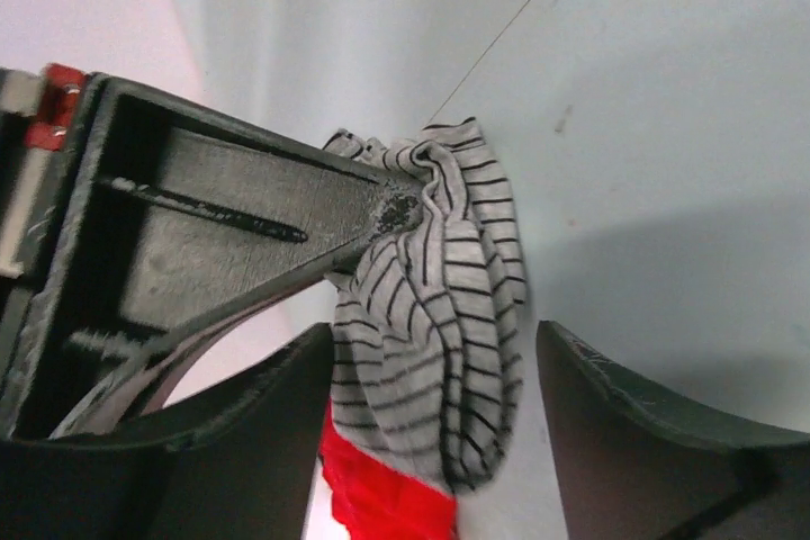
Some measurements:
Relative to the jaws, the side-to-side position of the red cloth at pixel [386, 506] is 3.1 cm to the left.
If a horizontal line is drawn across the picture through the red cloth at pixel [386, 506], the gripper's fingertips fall above it.
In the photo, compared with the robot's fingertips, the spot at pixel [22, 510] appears lower.
